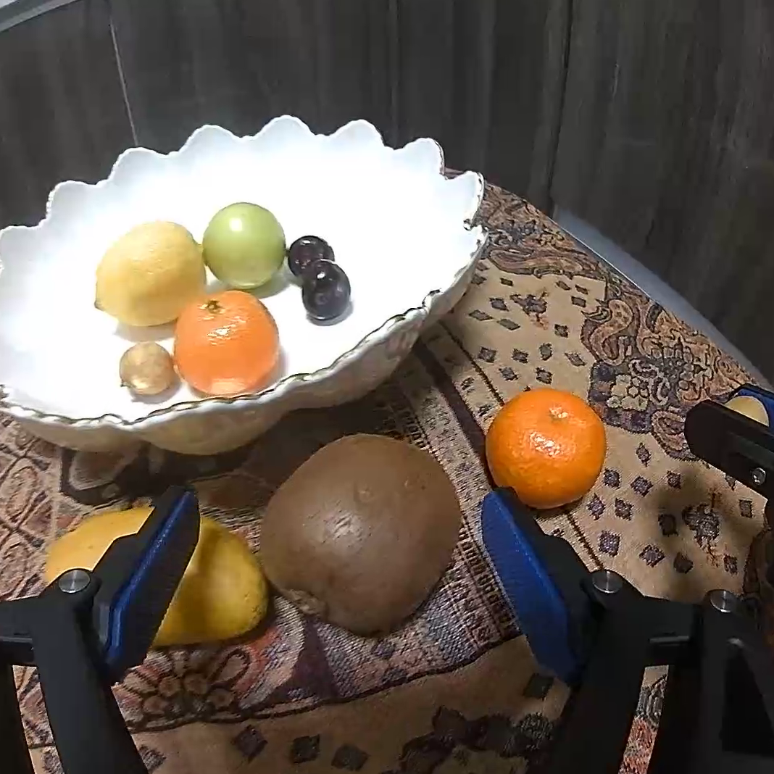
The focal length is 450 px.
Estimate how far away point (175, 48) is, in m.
0.492
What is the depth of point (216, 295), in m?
0.184
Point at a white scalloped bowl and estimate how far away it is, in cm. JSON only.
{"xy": [404, 332], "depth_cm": 13.4}
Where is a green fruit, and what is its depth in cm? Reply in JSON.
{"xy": [243, 243], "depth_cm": 21.8}
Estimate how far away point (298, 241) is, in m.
0.234
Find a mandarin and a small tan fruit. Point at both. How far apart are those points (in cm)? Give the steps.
Mandarin: at (227, 342), depth ≈ 17.4 cm
Small tan fruit: at (146, 367), depth ≈ 18.2 cm
Difference across the image ≈ 4.0 cm
Depth difference = 18.2 − 17.4 = 0.8 cm
Total distance = √(difference across the image² + depth difference²) = √(4.0² + 0.8²) = 4.1 cm
